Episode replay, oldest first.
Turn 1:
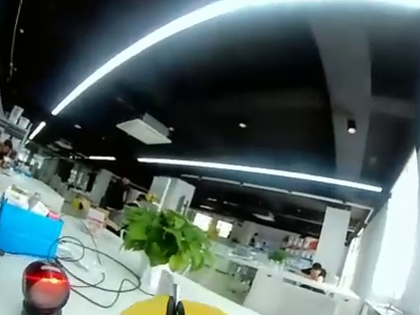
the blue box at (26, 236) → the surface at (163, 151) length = 4.62 m
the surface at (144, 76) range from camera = 2.84 m
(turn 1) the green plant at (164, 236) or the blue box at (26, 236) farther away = the green plant
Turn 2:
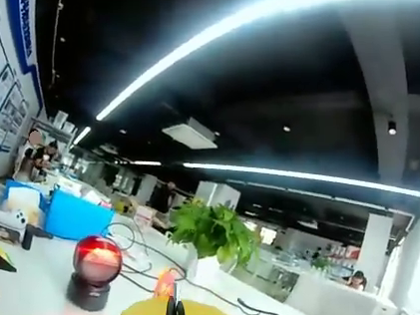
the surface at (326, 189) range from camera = 4.29 m
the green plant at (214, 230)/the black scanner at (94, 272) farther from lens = the green plant
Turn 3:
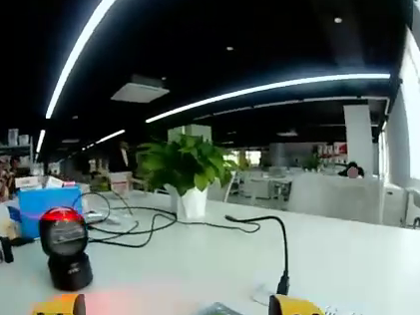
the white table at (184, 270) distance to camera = 0.35 m
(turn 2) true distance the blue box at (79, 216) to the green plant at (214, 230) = 0.47 m
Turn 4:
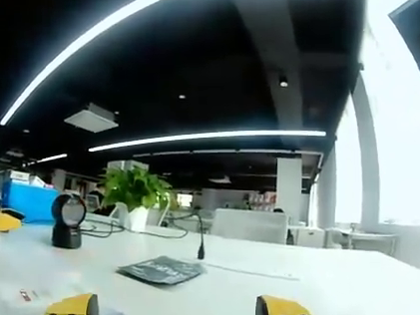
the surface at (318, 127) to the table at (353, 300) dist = 4.12 m
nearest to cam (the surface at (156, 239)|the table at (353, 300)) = the table at (353, 300)
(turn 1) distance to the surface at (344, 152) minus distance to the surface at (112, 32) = 0.71 m
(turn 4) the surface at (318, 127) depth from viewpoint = 3.78 m
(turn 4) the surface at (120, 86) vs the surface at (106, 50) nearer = the surface at (106, 50)
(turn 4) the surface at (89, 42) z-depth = 1.88 m
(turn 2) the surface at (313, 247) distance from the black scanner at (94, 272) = 5.54 m
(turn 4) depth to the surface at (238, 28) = 2.08 m
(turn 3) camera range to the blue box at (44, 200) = 0.49 m
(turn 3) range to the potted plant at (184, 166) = 0.71 m
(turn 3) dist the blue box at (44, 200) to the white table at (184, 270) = 0.48 m
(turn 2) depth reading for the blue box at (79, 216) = 0.56 m
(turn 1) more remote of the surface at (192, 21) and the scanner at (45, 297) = the surface at (192, 21)
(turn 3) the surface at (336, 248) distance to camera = 0.42 m
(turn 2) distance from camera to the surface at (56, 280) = 0.28 m
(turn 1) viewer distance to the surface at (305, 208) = 5.01 m
